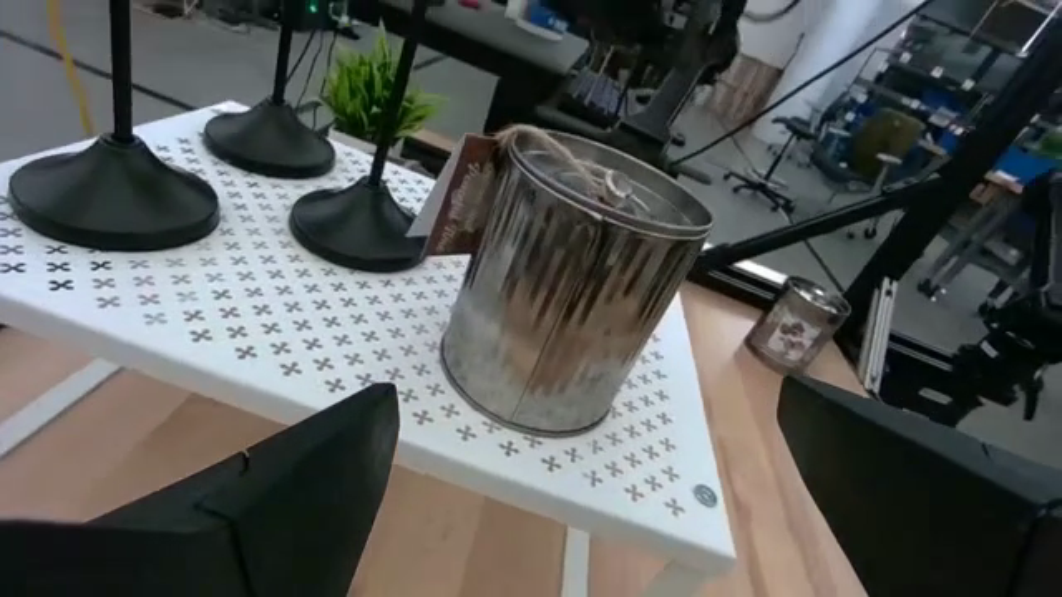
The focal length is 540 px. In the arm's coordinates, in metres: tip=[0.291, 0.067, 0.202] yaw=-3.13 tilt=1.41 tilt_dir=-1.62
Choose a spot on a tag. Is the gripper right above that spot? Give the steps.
Tag: pixel (452, 218)
Spot straight below the gripper: (486, 595)
Offset right in the image ≈ -0.040 m
Offset up in the image ≈ 0.105 m
Image right, in the arm's axes = (cos(yaw), sin(yaw)) = (cos(-3.13), sin(-3.13)) = (-1.000, -0.012)
Image up, in the arm's axes = (-sin(yaw), cos(yaw)) = (0.012, -1.000)
Move = offset right × image right + offset up × image up = -0.040 × (-1.000, -0.012) + 0.105 × (0.012, -1.000) = (0.041, -0.105) m
New position = tip + move = (0.291, 0.067) + (0.041, -0.105) = (0.332, -0.038) m
Length of the move = √(0.041² + (-0.105)²) = 0.113 m
Lined up (within 0.02 m)? 0.113 ≥ 0.02, so no
